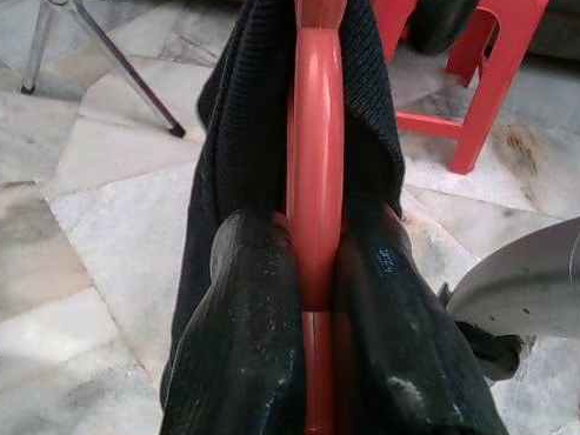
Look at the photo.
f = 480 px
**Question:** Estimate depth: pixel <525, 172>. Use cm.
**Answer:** ~108.1 centimetres.

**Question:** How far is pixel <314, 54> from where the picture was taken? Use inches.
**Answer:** ~3.2 inches.

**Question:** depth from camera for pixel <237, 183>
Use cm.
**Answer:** ~11.1 centimetres.

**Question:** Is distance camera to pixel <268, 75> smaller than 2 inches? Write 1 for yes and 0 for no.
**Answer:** 0

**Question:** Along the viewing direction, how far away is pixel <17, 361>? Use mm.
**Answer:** ~758 millimetres.

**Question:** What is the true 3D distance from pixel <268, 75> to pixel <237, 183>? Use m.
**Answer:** ~0.028 metres.

